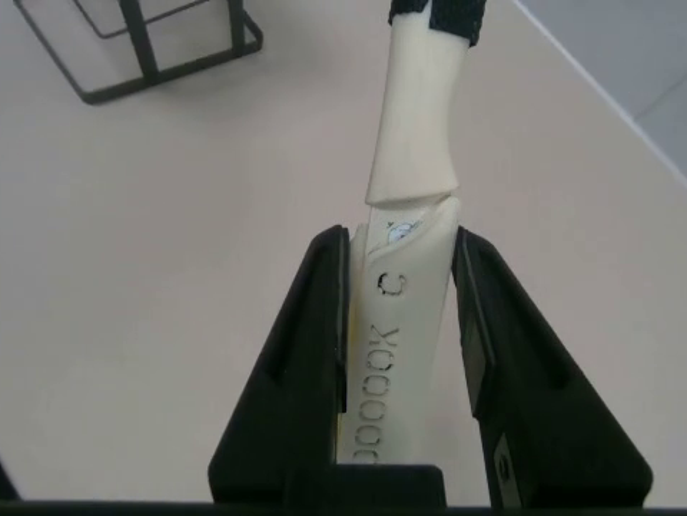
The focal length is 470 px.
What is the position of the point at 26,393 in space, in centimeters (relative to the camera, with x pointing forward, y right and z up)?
(25.8, -16.9, -7.2)

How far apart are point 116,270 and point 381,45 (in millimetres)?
296

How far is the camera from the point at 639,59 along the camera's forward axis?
41.7 centimetres

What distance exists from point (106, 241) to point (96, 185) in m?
0.04

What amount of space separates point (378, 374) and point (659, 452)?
332 mm

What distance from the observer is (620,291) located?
1.261ft

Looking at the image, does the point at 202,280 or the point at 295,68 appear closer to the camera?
the point at 202,280

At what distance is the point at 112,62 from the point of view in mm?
346

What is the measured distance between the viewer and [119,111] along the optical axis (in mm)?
333

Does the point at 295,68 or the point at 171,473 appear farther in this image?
the point at 295,68

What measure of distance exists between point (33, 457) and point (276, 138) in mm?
247

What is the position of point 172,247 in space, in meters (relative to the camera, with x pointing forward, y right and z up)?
(0.306, -0.109, 0.007)

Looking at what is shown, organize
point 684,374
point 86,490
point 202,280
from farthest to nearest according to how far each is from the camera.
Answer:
1. point 684,374
2. point 202,280
3. point 86,490

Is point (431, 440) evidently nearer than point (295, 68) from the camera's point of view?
Yes

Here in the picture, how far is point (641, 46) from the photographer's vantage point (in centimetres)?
41.0

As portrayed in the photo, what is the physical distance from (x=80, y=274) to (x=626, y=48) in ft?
1.59

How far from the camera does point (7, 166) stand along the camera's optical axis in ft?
0.99

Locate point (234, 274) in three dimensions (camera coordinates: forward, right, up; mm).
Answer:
(309, -71, -11)

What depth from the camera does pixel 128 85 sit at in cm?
33.6

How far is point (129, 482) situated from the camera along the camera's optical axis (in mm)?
253

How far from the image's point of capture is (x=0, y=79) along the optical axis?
1.055ft

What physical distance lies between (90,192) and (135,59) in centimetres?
11.4

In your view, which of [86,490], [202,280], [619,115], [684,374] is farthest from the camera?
[619,115]
